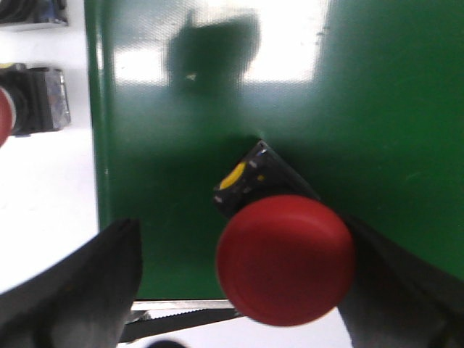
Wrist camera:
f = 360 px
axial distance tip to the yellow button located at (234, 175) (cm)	3
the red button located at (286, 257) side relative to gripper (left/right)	right
